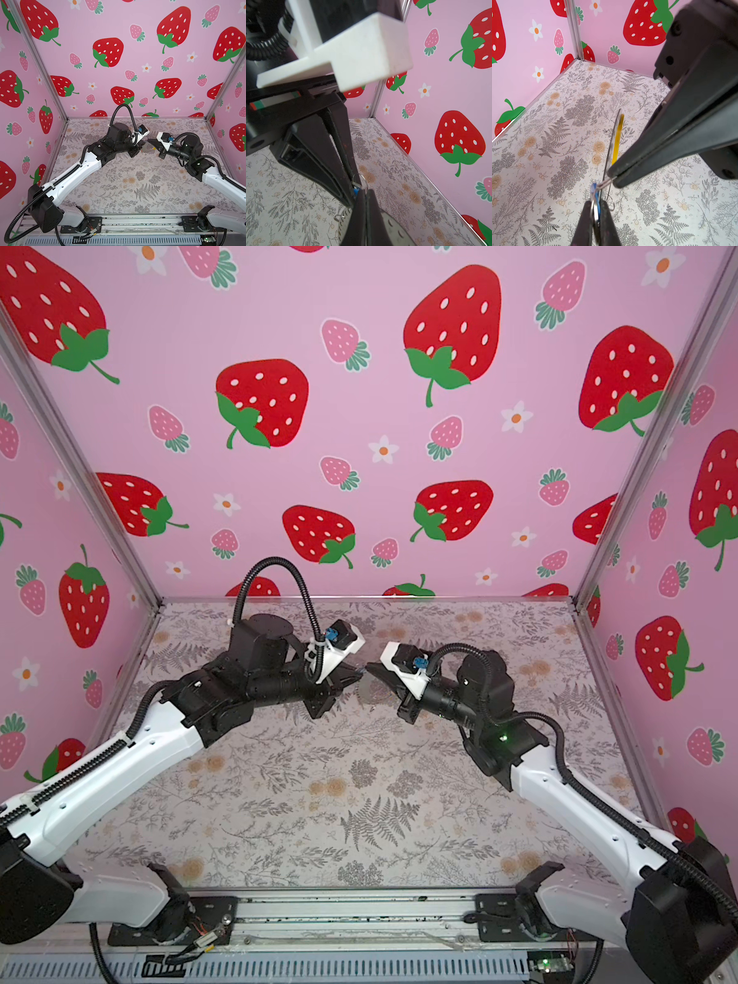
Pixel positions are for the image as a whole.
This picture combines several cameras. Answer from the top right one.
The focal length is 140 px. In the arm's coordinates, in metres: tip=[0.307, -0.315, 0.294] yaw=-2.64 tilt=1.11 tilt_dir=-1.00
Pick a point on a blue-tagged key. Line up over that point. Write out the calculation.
Blue-tagged key: pixel (597, 197)
Where the gripper would land: (611, 229)
Error right in the image ~ 0.002 m
Error up in the image ~ 0.006 m
Image right, in the arm's axes = (cos(yaw), sin(yaw)) = (cos(-2.64), sin(-2.64)) = (-0.877, -0.481)
Image up, in the arm's axes = (-sin(yaw), cos(yaw)) = (0.481, -0.877)
Move = error right * image right + error up * image up = 0.002 * (-0.877, -0.481) + 0.006 * (0.481, -0.877) = (0.001, -0.006) m
Target = tip + move = (0.307, -0.315) + (0.001, -0.006) = (0.308, -0.321) m
Distance to move = sqrt(0.001**2 + (-0.006)**2) = 0.006 m
Already lined up (within 0.02 m)? 0.006 < 0.02, so yes
